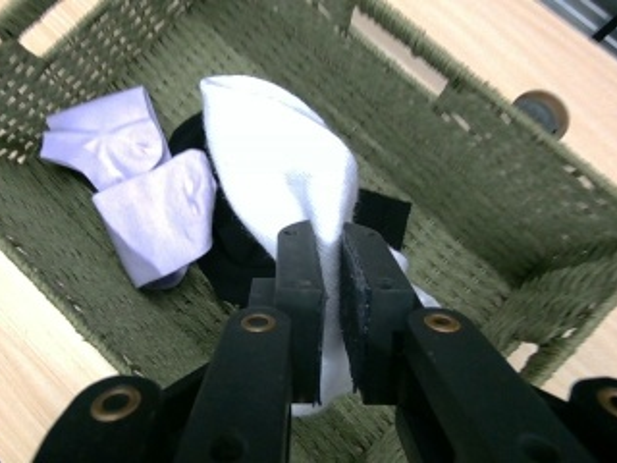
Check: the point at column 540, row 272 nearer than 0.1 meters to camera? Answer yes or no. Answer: no
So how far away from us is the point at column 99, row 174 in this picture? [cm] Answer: 33.1 centimeters
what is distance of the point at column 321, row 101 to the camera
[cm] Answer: 36.3 centimeters
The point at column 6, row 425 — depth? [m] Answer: 0.332 meters
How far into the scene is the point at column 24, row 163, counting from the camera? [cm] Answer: 34.9 centimeters
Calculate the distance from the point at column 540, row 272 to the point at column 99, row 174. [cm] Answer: 35.0 centimeters
